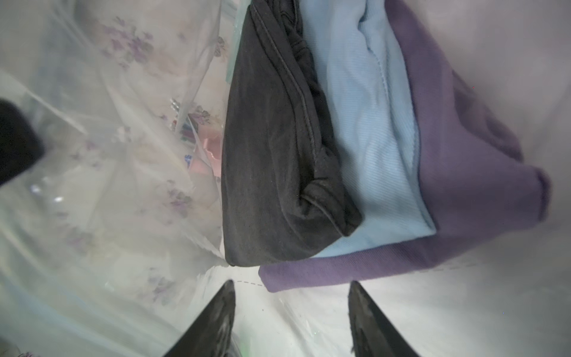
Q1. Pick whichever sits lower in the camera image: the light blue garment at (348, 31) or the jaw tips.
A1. The jaw tips are lower in the camera image.

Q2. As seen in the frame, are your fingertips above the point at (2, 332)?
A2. Yes.

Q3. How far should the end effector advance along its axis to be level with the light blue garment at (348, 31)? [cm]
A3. Around 10.6 cm forward.

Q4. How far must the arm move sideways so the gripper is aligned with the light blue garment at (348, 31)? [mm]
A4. Roughly 41 mm right.

